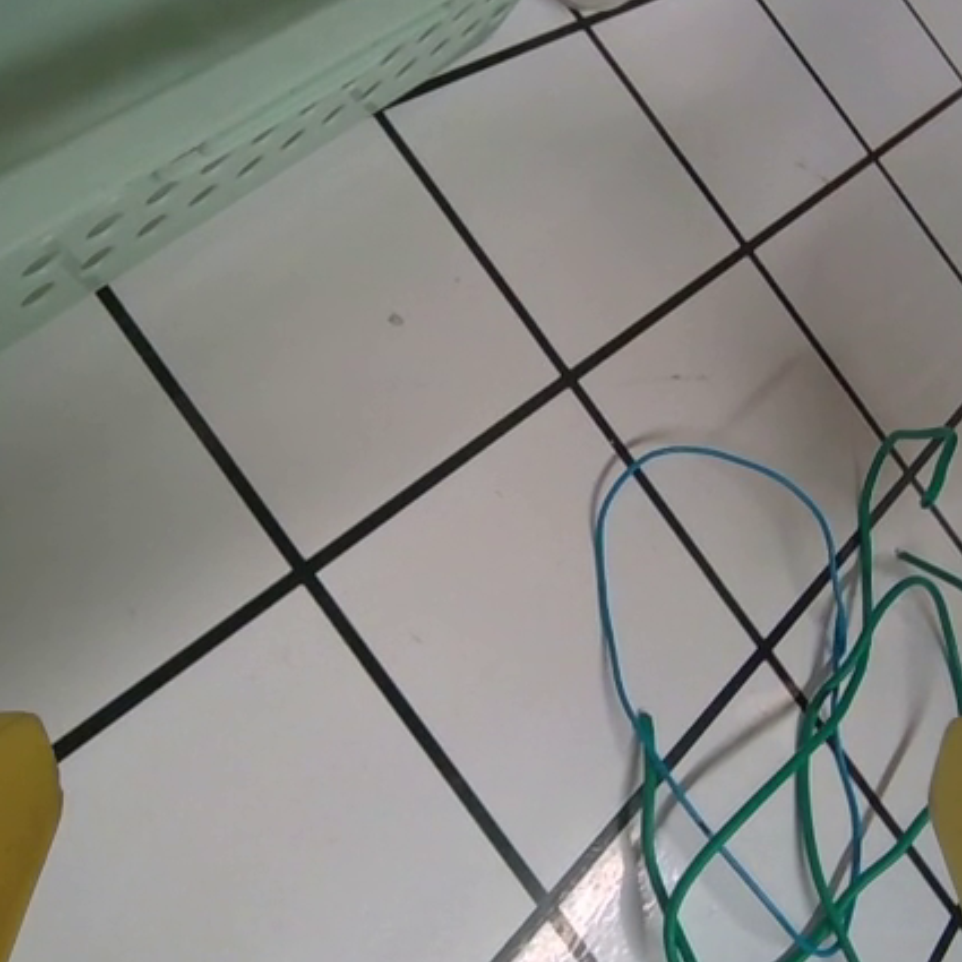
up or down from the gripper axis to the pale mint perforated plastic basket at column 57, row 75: Up
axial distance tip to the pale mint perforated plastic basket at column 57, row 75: 17 centimeters
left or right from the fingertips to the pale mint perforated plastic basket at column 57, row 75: Left
